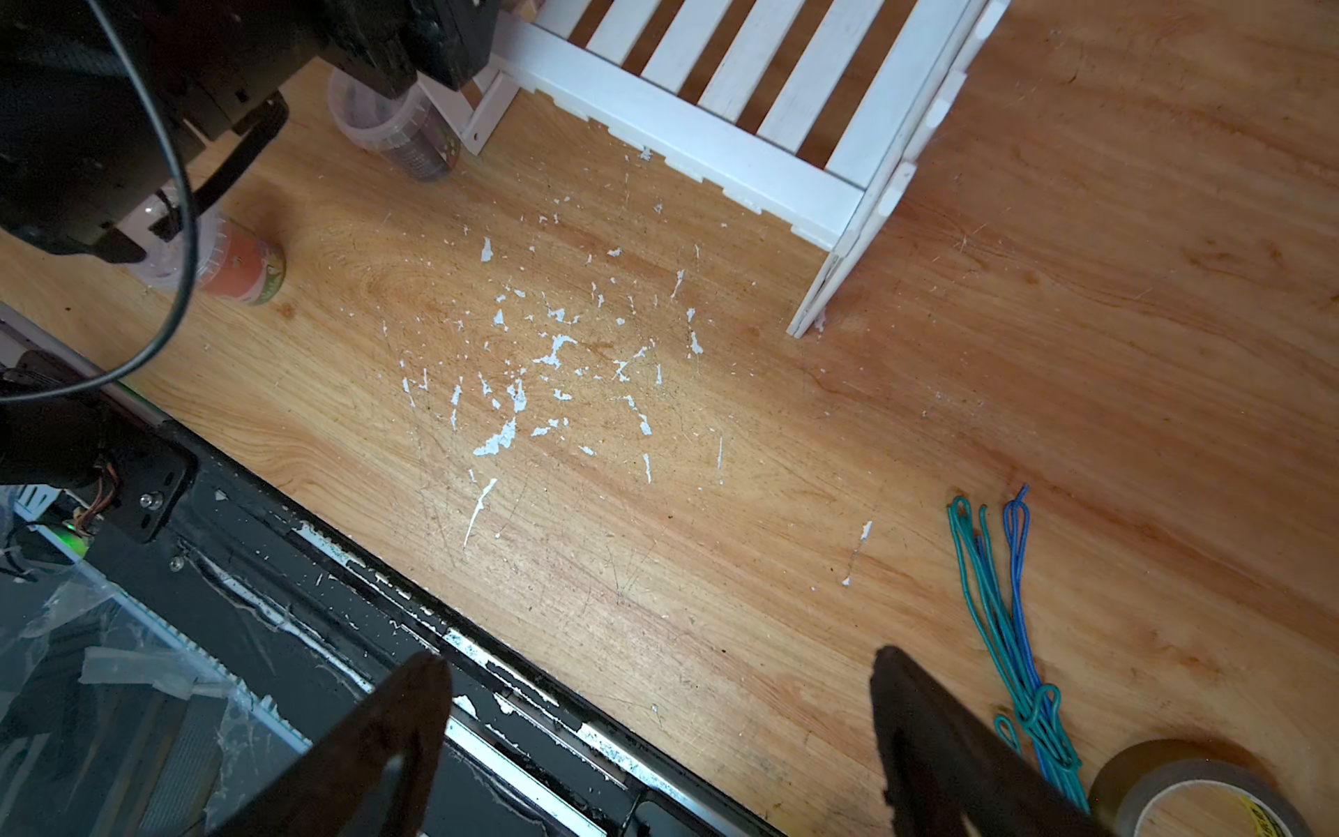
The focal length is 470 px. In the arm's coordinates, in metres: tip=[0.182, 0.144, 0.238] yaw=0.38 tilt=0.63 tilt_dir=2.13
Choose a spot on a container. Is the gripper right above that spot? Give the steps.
Container: at (402, 129)
Spot straight below the gripper: (699, 543)
Gap right in the picture ~ -0.199 m
Gap up in the picture ~ 0.259 m
Picture right, in the arm's axes = (cos(yaw), sin(yaw)) = (cos(0.38), sin(0.38)) = (0.929, 0.371)
Picture up, in the arm's axes = (-sin(yaw), cos(yaw)) = (-0.371, 0.929)
Move = gap right * picture right + gap up * picture up = -0.199 * (0.929, 0.371) + 0.259 * (-0.371, 0.929) = (-0.281, 0.167) m
Target = tip + move = (0.182, 0.144) + (-0.281, 0.167) = (-0.099, 0.311) m
Length of the move = sqrt((-0.281)**2 + 0.167**2) = 0.327 m
Lined up (within 0.02 m)? 0.327 >= 0.02, so no
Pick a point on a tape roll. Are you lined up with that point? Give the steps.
Tape roll: at (1155, 768)
Spot straight below the gripper: (699, 543)
Gap right in the picture ~ 0.249 m
Gap up in the picture ~ -0.106 m
Picture right, in the arm's axes = (cos(yaw), sin(yaw)) = (cos(0.38), sin(0.38)) = (0.929, 0.371)
Picture up, in the arm's axes = (-sin(yaw), cos(yaw)) = (-0.371, 0.929)
Move = gap right * picture right + gap up * picture up = 0.249 * (0.929, 0.371) + (-0.106) * (-0.371, 0.929) = (0.271, -0.006) m
Target = tip + move = (0.182, 0.144) + (0.271, -0.006) = (0.453, 0.138) m
Length of the move = sqrt(0.271**2 + (-0.006)**2) = 0.271 m
Lined up (within 0.02 m)? 0.271 >= 0.02, so no
